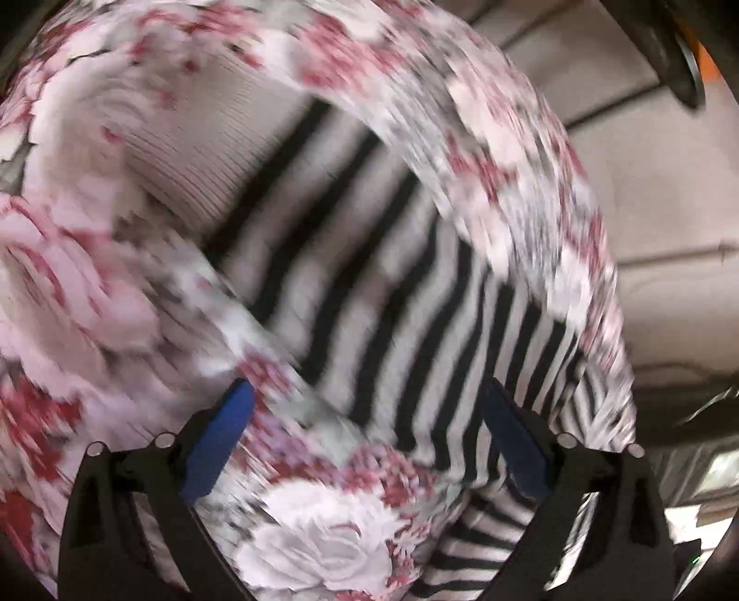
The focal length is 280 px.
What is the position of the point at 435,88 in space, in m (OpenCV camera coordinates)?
(0.046, -0.144, 0.143)

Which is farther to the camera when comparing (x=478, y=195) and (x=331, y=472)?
(x=478, y=195)

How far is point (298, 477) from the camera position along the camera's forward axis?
0.376ft

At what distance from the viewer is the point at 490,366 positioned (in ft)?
0.548

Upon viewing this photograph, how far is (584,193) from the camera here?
9.03 inches

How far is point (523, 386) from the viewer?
17.8cm

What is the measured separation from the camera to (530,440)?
0.222 feet

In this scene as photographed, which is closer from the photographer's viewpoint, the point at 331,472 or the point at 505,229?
the point at 331,472

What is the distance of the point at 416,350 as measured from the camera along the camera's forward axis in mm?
141

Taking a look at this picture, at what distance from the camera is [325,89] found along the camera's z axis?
0.111m

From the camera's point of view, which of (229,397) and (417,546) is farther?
(417,546)

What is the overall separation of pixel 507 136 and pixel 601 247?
0.648 feet

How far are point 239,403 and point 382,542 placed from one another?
13.6cm

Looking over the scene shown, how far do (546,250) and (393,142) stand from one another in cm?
17.0

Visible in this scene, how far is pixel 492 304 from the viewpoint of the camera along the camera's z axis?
17.2cm

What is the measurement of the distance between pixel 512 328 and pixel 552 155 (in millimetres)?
180

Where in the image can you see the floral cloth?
[116,287]

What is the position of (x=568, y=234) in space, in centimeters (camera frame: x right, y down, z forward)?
(20.0, -7.2, 22.3)
